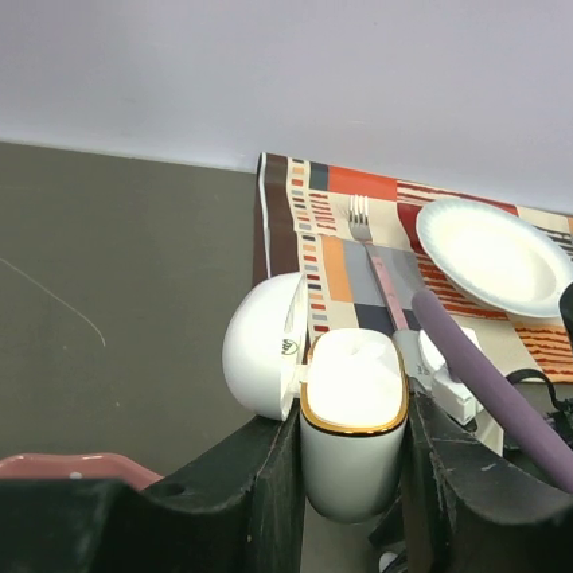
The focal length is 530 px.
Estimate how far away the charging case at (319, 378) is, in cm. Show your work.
Actual size ~ 5.1 cm
Edge pixels: (255, 288), (396, 485)
Size in the image = sqrt((396 - 255)**2 + (485 - 288)**2) = 242 px
Distance = focal length * actual size / size in the image = 530 * 5.1 / 242 = 11.2 cm
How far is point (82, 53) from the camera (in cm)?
52.2
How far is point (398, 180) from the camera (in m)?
0.68
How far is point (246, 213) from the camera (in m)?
0.58
